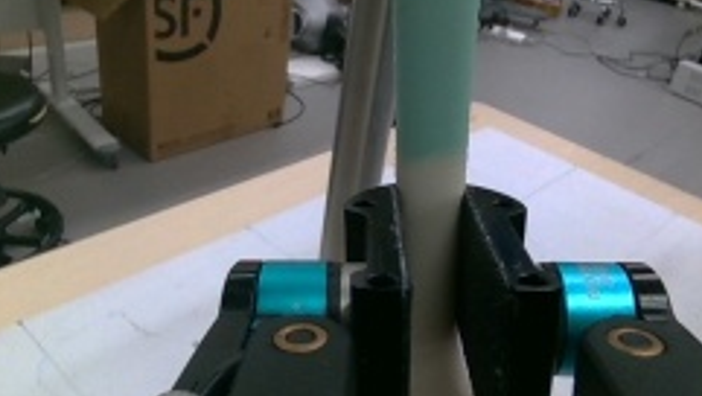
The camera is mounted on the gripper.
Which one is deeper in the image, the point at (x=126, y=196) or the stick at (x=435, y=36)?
The point at (x=126, y=196)
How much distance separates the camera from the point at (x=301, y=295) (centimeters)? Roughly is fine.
~8 cm
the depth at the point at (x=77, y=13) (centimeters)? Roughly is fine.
~242 cm
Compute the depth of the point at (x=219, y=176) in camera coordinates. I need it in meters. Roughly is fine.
~1.85 m
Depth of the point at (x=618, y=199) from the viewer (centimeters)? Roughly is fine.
~71 cm
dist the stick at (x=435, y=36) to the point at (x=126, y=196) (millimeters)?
~1731 mm
